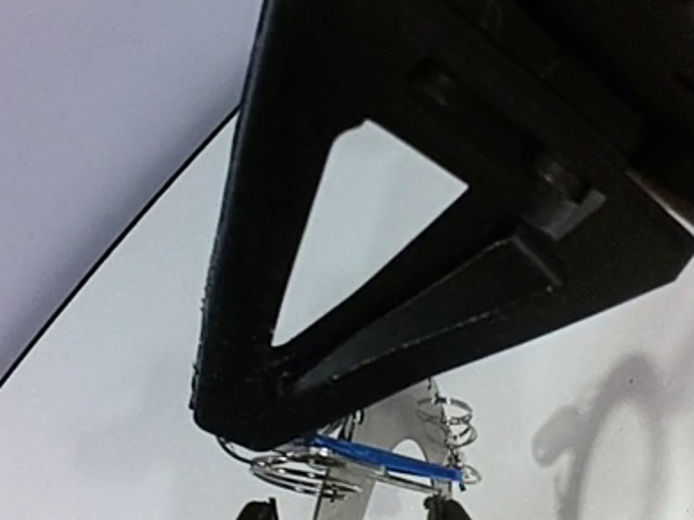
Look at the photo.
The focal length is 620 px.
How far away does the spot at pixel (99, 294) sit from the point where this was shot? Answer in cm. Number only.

57.8

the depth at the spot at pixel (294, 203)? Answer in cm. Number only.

7.2

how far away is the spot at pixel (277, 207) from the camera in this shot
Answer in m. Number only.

0.072

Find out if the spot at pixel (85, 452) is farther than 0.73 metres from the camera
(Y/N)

N.

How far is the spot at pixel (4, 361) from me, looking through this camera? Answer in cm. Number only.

59.1

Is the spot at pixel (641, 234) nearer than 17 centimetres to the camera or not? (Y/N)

Y.

